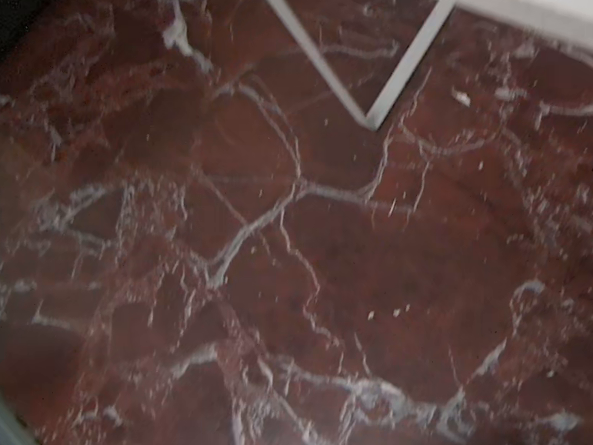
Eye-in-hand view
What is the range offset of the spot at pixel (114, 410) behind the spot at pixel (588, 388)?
135 millimeters.

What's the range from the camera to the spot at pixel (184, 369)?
346 millimeters, roughly.

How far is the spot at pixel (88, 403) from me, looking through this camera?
Maybe 372 millimeters.

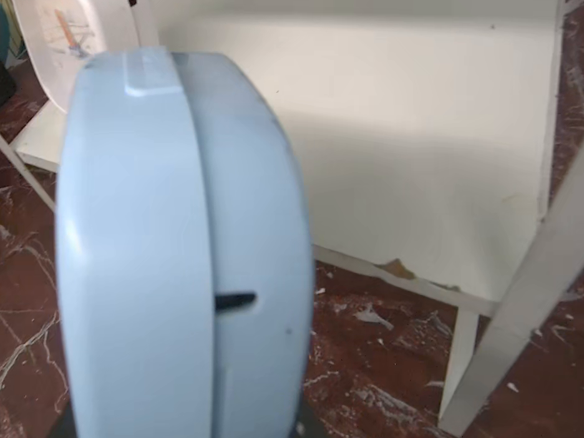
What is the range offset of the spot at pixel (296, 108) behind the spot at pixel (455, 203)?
41 millimeters.

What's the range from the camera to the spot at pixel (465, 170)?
202 millimeters, roughly.

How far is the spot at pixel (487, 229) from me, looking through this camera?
Maybe 187 millimeters.

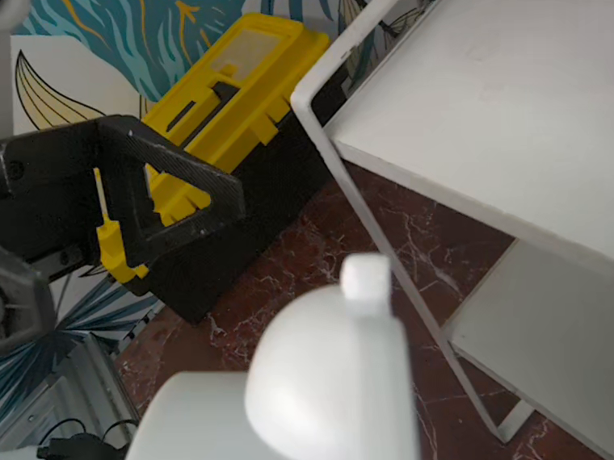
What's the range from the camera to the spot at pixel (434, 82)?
222 millimeters, roughly.

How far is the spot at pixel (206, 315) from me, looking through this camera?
Maybe 689 millimeters.

